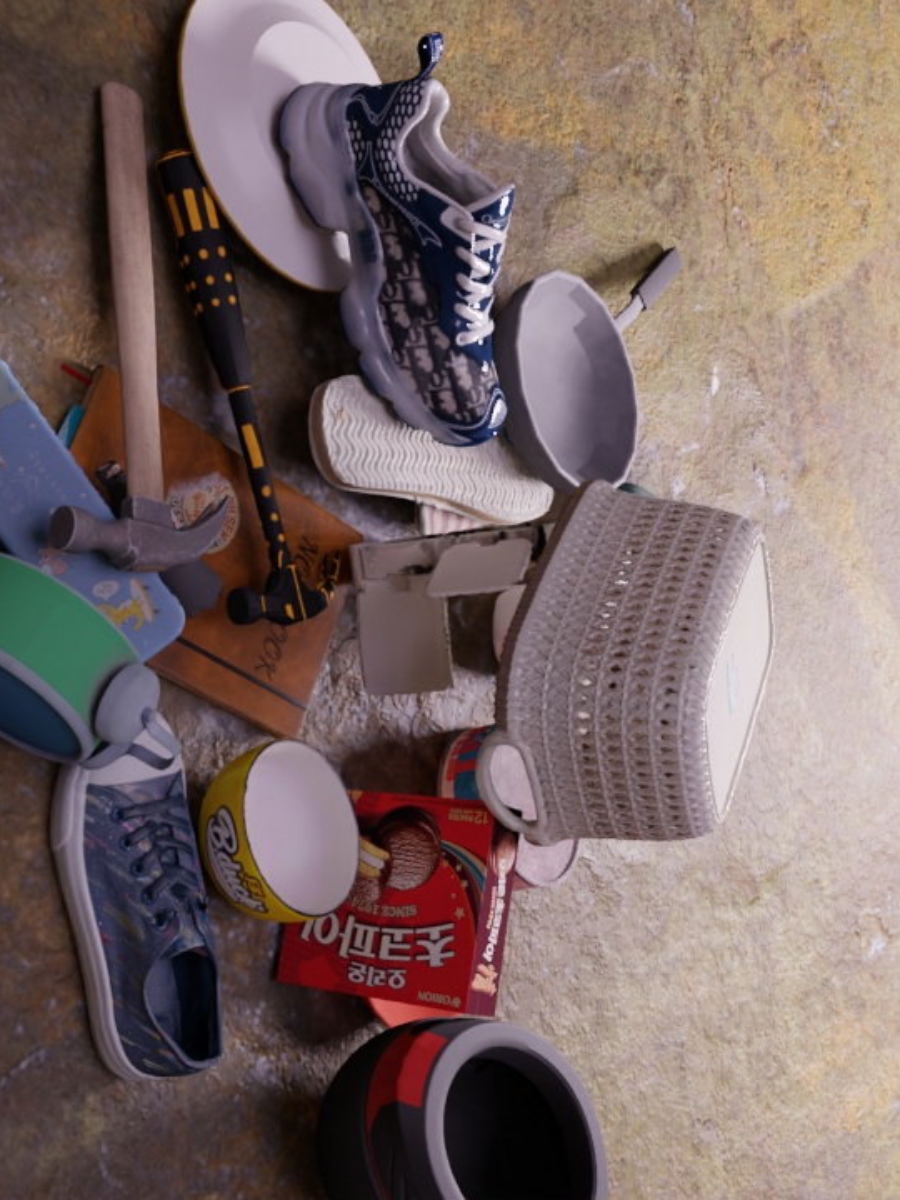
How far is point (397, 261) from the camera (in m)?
0.98
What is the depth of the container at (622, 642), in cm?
100.3
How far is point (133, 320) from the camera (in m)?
0.93
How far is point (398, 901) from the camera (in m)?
1.00
